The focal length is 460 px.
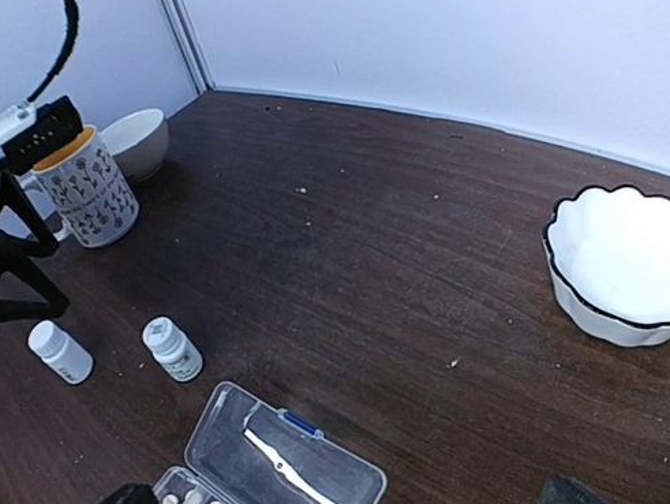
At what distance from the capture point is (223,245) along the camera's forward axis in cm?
44.7

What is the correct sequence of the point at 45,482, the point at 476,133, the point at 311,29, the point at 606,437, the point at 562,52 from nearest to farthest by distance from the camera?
the point at 606,437 < the point at 45,482 < the point at 562,52 < the point at 476,133 < the point at 311,29

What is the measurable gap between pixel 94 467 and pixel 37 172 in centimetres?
30.1

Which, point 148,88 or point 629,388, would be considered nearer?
point 629,388

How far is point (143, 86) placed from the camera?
715 mm

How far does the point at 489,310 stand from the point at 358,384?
0.111m

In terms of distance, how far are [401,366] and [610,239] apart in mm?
197

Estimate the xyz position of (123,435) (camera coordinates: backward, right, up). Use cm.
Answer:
(-31.4, -16.5, -14.0)

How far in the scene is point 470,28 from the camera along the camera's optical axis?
0.457 m

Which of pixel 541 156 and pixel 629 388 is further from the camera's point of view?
pixel 541 156

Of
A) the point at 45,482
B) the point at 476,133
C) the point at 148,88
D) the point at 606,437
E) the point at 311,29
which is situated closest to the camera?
the point at 606,437

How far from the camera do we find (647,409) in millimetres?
242

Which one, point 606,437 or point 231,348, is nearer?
point 606,437

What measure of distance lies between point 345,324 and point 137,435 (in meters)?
0.184

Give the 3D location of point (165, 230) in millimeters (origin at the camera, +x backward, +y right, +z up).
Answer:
(-487, -186, 25)

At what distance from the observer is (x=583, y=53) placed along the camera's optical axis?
0.396m

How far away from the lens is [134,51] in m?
0.679

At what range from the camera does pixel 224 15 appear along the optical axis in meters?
0.661

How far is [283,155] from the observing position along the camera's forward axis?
0.543 meters

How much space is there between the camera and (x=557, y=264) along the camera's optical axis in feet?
1.013

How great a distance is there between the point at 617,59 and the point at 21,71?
0.757 meters

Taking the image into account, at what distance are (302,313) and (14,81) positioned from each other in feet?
1.821

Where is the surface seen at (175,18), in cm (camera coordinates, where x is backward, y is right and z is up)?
(-70.5, -27.8, 40.7)
